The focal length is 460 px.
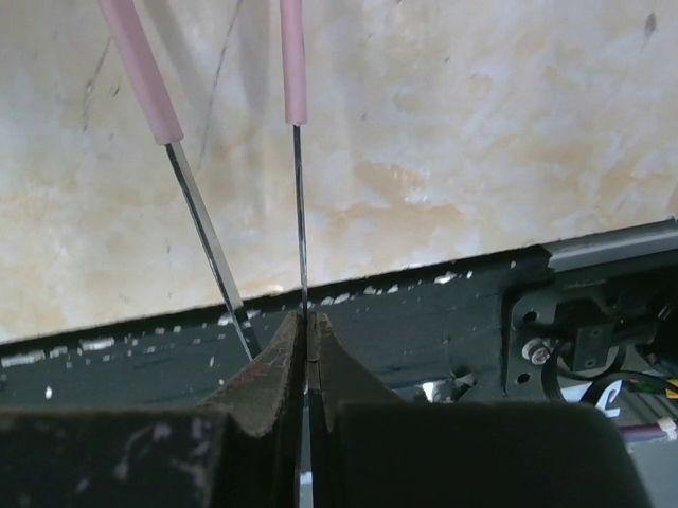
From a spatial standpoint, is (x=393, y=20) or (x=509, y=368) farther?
(x=509, y=368)

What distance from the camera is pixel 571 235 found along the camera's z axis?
20.8 cm

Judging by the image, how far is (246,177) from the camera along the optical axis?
0.563ft

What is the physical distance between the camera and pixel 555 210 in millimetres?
200

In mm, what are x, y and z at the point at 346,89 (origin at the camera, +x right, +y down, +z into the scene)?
(3, -58, 161)

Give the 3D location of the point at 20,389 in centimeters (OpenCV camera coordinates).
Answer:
(-14.7, 6.3, 20.4)

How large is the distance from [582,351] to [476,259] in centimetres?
8.3

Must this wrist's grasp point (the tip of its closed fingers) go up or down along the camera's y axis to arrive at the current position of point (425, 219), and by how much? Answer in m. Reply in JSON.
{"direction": "up", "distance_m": 0.036}

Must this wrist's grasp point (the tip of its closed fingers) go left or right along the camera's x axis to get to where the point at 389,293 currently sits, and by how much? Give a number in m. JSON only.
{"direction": "right", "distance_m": 0.032}

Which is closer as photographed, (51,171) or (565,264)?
(51,171)

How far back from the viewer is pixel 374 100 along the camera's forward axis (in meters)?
0.165

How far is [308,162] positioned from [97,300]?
0.349 feet

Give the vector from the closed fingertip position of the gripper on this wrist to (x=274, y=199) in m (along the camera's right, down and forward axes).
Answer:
(-0.016, -0.043, 0.030)

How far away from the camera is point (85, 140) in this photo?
15.6cm

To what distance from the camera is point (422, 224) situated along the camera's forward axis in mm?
194

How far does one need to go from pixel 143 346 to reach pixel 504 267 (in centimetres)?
16.7

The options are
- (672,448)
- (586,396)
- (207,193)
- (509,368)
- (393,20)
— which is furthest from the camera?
(672,448)

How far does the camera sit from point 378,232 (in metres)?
0.193

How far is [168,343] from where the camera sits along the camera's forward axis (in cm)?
20.3

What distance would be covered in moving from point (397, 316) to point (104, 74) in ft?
0.499

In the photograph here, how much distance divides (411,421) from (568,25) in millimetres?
175

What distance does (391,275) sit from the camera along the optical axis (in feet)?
0.674

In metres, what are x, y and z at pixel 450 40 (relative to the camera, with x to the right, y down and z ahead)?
(0.038, -0.073, 0.158)

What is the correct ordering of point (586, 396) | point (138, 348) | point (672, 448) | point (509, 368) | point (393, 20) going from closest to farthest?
point (393, 20)
point (138, 348)
point (509, 368)
point (586, 396)
point (672, 448)

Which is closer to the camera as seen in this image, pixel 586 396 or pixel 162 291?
pixel 162 291

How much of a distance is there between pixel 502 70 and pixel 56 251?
0.597 feet

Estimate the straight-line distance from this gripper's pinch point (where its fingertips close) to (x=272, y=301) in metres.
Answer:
0.057
